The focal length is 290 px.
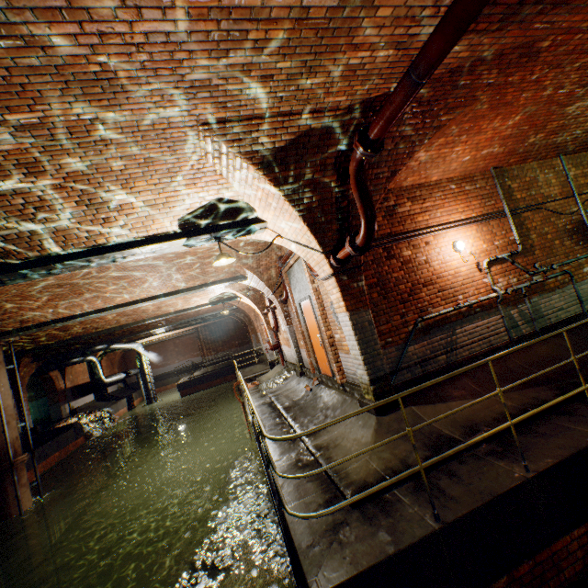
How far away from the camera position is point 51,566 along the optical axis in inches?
483

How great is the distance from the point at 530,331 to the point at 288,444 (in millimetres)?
5762

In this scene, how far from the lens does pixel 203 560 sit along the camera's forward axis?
36.0 feet

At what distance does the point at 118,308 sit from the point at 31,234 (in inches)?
222

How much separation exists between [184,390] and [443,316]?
24.5m

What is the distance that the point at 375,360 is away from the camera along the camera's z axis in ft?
17.4

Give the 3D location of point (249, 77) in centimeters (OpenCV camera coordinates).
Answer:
(-43, -210, 286)

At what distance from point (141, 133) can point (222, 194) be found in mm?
1579

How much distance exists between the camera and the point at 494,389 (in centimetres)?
521

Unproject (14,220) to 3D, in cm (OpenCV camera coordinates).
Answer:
(-364, -96, 382)

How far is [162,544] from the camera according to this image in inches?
497

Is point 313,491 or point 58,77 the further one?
point 313,491

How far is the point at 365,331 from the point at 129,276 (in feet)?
20.9

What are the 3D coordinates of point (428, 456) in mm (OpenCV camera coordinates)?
(1824, 2198, 3984)

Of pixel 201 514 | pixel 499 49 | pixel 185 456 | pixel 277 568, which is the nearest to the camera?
pixel 499 49

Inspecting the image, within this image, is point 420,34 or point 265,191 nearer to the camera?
point 420,34

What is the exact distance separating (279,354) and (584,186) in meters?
11.7

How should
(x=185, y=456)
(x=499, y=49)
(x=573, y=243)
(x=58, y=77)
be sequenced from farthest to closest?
1. (x=185, y=456)
2. (x=573, y=243)
3. (x=499, y=49)
4. (x=58, y=77)

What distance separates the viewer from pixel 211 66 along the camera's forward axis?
2621 mm

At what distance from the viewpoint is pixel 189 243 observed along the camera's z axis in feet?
17.8

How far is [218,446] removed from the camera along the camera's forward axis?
887 inches

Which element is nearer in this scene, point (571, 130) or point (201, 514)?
point (571, 130)

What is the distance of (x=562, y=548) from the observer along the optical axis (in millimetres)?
3273
